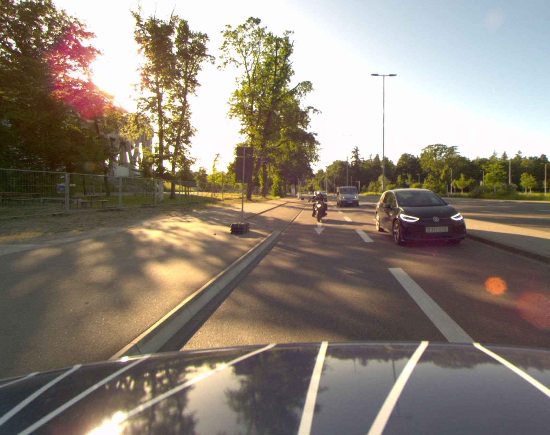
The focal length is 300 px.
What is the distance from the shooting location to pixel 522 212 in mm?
16137

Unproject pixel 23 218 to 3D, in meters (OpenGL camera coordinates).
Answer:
(-11.06, 0.06, -15.61)

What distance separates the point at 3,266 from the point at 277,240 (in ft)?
21.7

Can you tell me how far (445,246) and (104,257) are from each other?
865cm

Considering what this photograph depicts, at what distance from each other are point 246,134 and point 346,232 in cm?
2870

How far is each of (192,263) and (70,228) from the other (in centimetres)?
782

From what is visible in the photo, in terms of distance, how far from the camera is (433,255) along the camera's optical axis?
6.85m

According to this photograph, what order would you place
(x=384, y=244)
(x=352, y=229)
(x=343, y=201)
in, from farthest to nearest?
(x=343, y=201) > (x=352, y=229) > (x=384, y=244)

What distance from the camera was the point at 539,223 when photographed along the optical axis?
1137cm

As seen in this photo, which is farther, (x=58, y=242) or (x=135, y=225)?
(x=135, y=225)

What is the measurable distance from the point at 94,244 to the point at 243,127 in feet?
106

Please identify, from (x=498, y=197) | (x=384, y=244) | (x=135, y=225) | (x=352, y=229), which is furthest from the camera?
(x=498, y=197)

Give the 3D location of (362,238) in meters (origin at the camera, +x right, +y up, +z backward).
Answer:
(3.09, -0.74, -9.93)

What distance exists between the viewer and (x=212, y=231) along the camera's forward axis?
11962 millimetres

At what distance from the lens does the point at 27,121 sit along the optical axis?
2514 centimetres

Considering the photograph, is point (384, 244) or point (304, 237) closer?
point (384, 244)

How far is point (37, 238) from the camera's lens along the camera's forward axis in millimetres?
10293

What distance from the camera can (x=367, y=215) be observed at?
18.2 metres

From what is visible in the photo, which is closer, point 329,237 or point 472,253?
point 472,253

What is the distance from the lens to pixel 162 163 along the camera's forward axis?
30772mm

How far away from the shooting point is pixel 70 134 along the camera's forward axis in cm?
3054

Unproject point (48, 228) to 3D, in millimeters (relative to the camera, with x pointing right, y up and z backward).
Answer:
(-8054, -321, -12520)

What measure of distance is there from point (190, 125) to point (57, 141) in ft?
36.7
